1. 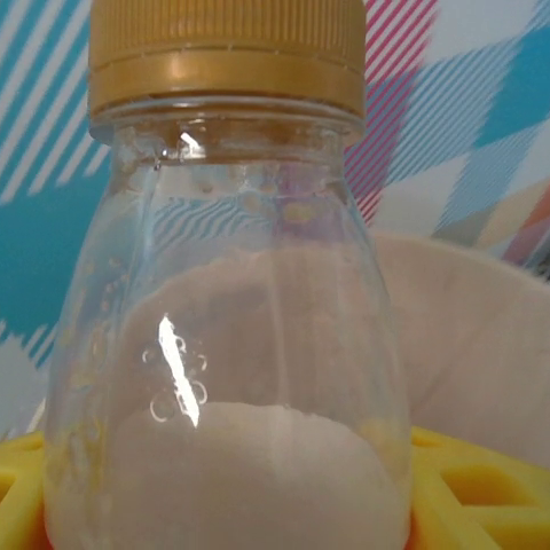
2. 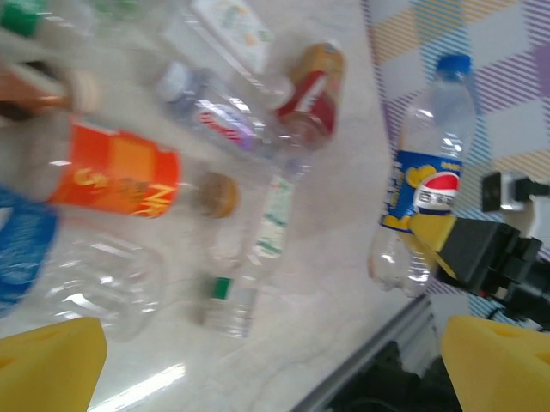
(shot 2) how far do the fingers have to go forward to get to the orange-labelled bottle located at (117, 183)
127 millimetres
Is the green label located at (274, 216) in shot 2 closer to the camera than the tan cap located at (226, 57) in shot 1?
nope
